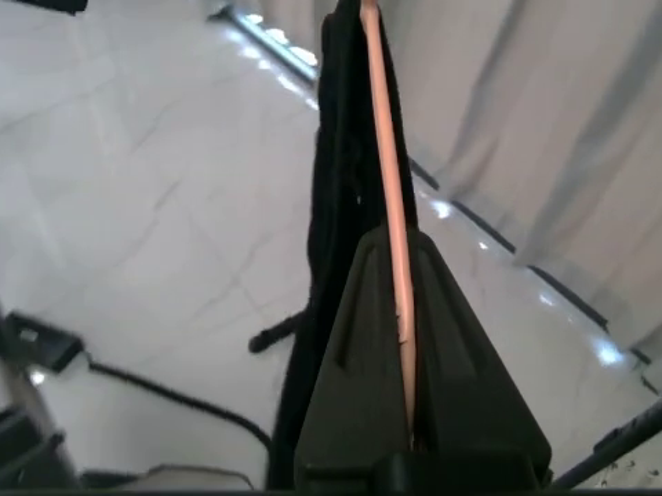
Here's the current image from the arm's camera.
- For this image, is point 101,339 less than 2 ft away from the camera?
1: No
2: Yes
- 1
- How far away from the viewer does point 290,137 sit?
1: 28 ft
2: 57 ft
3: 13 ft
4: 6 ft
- 4
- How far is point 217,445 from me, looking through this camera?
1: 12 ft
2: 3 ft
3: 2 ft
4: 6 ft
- 2
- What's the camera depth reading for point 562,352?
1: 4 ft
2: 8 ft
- 1
